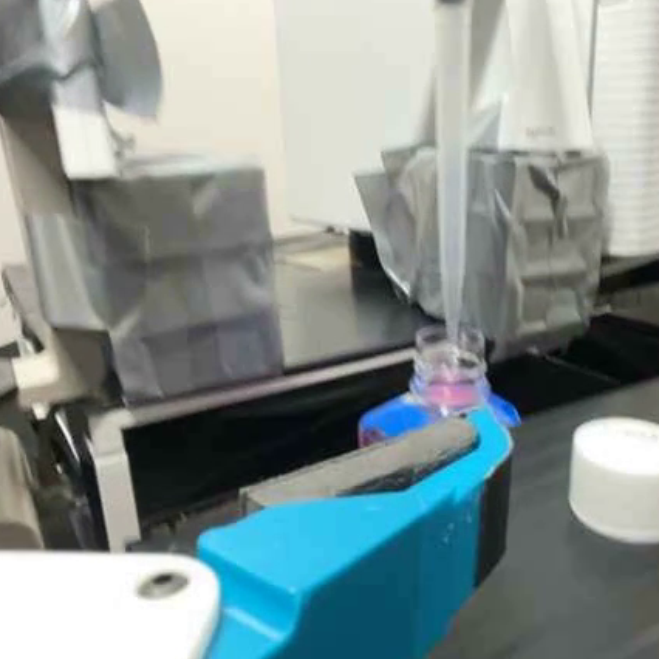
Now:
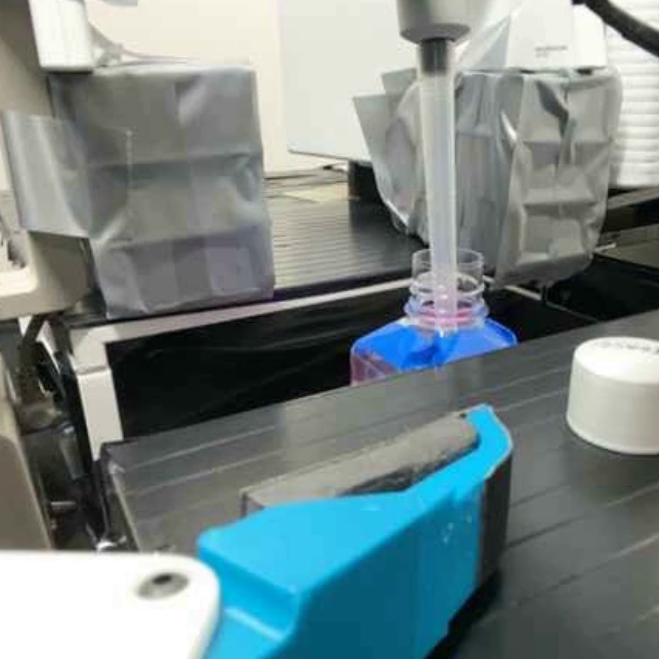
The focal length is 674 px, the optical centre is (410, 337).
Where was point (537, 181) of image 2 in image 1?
[533, 256]
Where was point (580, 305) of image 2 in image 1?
[580, 359]
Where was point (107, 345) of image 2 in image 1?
[124, 431]
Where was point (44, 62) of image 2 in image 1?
[69, 172]
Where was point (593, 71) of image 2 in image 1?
[581, 153]
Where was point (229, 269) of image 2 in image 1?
[240, 352]
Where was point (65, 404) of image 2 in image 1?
[80, 483]
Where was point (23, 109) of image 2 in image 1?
[48, 212]
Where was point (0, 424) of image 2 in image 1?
[20, 510]
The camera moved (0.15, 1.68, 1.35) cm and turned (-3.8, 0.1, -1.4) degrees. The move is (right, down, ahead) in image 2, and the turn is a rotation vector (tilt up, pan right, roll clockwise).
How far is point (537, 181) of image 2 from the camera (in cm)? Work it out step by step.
Match in image 1: (533, 256)
Lens distortion: small
Corrected for the turn = (533, 256) rotated by (3.8, -0.1, 1.4) degrees = (536, 213)
Disparity in y = 213 - 181 = 32 px
Pixels from centre = 213 - 337 = -124 px
Depth = (focal length * move down - pixels from centre * move ahead) / disparity = (674 * 1.68 - (-124) * 1.35) / 32 = (1132.32 - (-167.4)) / 32 = 1299.72 / 32 = 40.6 cm
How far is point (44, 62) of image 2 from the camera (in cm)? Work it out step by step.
Match in image 1: (69, 172)
Lens distortion: small
Corrected for the turn = (69, 172) rotated by (3.8, -0.1, 1.4) degrees = (66, 115)
Disparity in y = 115 - 62 = 53 px
Pixels from centre = 115 - 337 = -222 px
Depth = (focal length * move down - pixels from centre * move ahead) / disparity = (674 * 1.68 - (-222) * 1.35) / 53 = (1132.32 - (-299.7)) / 53 = 1432.02 / 53 = 27.0 cm
